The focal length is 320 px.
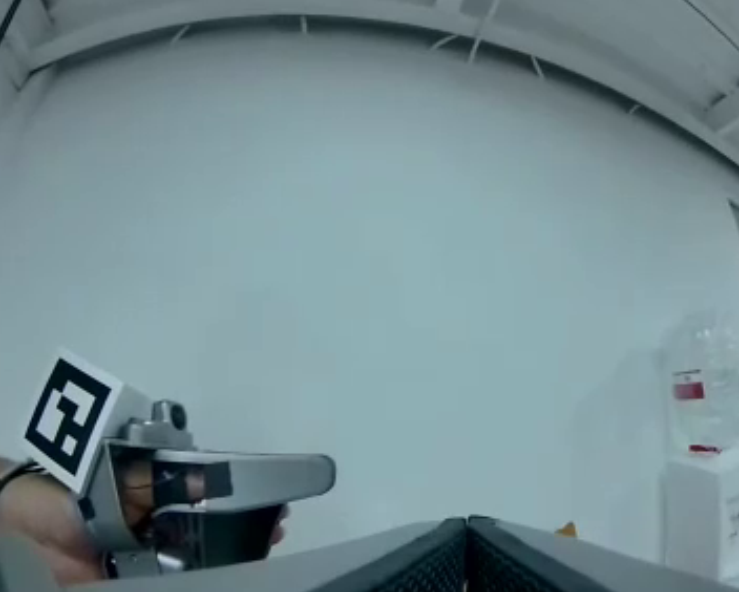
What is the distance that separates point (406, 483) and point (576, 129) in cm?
160.7

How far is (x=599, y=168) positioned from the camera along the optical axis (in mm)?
1140

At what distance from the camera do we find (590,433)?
78.5 centimetres

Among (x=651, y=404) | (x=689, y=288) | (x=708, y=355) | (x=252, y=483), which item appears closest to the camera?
(x=252, y=483)

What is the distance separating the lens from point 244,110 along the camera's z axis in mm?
1110

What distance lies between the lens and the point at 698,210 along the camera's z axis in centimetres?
114.9

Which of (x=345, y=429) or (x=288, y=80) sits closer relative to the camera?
(x=345, y=429)

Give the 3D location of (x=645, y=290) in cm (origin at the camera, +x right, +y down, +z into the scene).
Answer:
(107.9, -6.5, 96.2)

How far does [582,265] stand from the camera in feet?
3.204

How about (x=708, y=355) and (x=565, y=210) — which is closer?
(x=708, y=355)

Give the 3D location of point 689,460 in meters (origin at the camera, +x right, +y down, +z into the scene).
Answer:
(0.967, 0.495, 0.565)

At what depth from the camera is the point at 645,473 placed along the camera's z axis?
722 millimetres

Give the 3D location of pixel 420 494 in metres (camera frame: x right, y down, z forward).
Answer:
(0.111, 0.524, 0.739)

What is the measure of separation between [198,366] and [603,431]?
124.4cm

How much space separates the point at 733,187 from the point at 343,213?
261.9 cm

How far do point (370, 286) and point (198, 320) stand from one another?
1.574 ft

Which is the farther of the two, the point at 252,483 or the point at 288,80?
the point at 288,80

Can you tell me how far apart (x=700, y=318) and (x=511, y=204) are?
771mm

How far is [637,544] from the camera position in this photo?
63.1 cm

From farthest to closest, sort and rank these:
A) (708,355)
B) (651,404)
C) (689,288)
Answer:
(689,288)
(651,404)
(708,355)

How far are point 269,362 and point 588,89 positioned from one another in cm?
196.3

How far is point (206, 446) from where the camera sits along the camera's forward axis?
2.533 feet

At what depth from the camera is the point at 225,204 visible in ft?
3.247
